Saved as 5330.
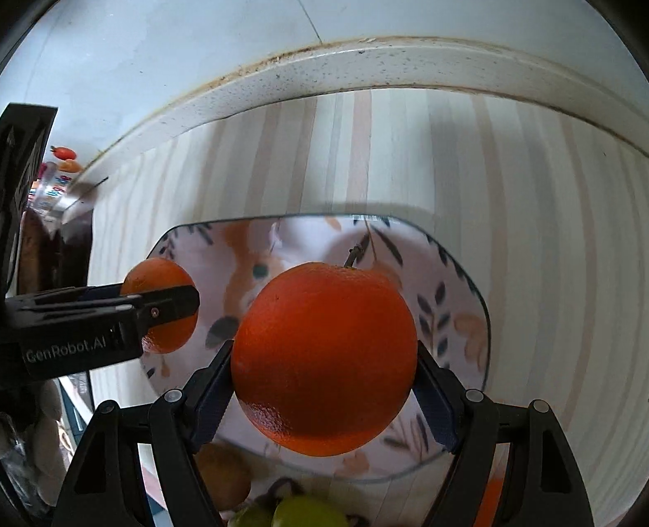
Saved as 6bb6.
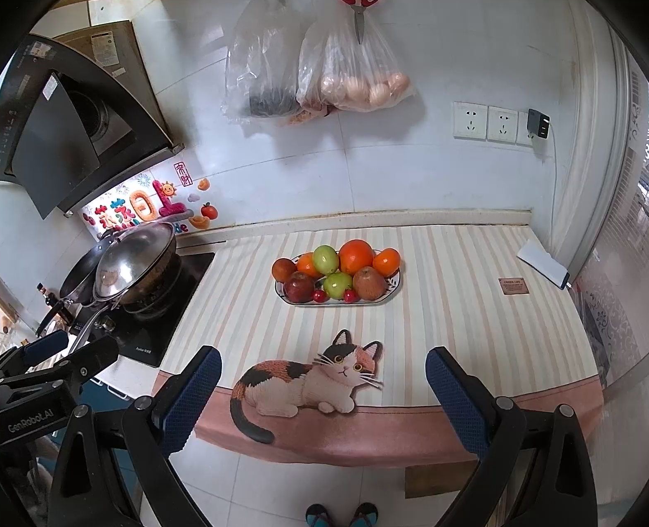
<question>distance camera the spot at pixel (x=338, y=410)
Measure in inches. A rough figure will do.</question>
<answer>~15 inches</answer>
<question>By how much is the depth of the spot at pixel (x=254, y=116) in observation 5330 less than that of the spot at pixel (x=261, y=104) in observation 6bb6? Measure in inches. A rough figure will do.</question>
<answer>7 inches</answer>
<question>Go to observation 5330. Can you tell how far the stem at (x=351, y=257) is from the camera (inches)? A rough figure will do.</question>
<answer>~6 inches</answer>
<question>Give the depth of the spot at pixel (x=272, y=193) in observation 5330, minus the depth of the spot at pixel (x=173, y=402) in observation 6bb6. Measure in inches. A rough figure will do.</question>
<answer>5 inches</answer>
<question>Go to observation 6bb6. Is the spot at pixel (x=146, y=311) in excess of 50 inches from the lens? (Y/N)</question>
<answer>N</answer>
